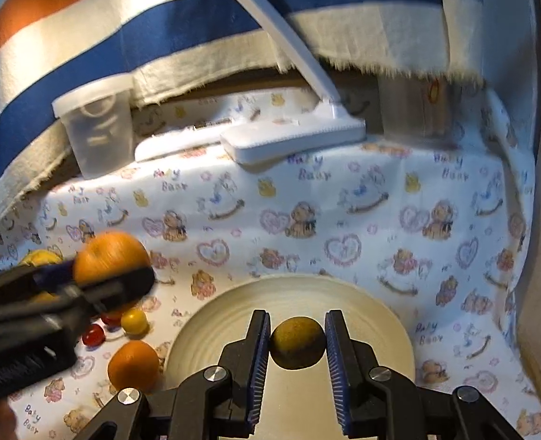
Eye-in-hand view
which farther point <249, 188> vs point <316, 29>: point <249, 188>
nearer item, point <442, 412> vs point <407, 367>: point <442, 412>
point <451, 215>/point <247, 79> farther from lens: point <247, 79>
measured depth of point <508, 188>: 0.220 meters
point <249, 188> to point <247, 79> straight line: 0.162 meters
distance from point <442, 412> to point <316, 29>: 0.249 meters
